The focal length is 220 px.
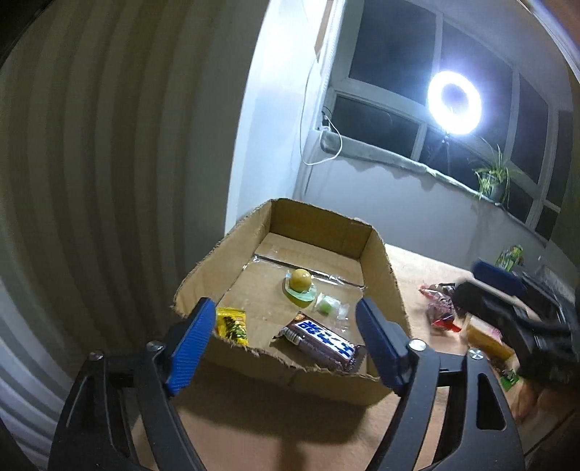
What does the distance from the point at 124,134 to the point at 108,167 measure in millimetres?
35

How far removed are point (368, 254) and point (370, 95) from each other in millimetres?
1309

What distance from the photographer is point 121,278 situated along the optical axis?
219 mm

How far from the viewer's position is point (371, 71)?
1.034 meters

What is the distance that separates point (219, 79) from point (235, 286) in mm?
195

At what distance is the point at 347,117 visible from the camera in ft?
4.072

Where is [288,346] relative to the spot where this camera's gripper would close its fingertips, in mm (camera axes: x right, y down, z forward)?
(2, 53, 39)

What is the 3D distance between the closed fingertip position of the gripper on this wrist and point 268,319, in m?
0.077

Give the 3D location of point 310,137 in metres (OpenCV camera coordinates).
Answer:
(0.082, -0.339, 0.681)

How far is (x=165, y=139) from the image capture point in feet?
0.546

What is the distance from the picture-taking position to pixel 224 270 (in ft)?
0.653

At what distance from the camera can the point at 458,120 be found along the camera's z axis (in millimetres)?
654

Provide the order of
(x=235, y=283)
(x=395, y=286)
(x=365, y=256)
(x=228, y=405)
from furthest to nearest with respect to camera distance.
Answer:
(x=365, y=256) → (x=235, y=283) → (x=395, y=286) → (x=228, y=405)

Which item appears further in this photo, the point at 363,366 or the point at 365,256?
the point at 365,256

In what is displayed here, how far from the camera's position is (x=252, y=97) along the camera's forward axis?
0.153 metres

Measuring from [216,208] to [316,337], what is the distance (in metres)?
0.134

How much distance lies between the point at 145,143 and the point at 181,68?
79 millimetres

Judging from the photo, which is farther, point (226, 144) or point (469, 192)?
point (469, 192)

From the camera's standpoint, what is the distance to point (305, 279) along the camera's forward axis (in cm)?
23.5

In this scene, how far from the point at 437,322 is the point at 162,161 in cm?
34.4

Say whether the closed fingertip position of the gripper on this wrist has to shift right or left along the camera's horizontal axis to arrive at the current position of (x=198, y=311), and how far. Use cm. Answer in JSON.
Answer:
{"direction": "left", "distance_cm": 3.9}

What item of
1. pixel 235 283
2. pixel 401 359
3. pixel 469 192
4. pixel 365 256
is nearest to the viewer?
pixel 401 359

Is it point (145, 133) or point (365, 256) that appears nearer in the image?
point (145, 133)

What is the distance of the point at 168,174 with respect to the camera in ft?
0.594

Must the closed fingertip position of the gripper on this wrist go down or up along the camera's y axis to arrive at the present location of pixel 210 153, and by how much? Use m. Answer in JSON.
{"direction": "up", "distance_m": 0.105}

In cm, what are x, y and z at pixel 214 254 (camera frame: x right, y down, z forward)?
(-5.8, 1.2, 17.3)

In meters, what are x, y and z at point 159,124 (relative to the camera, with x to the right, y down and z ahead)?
(-0.116, -0.106, 0.161)
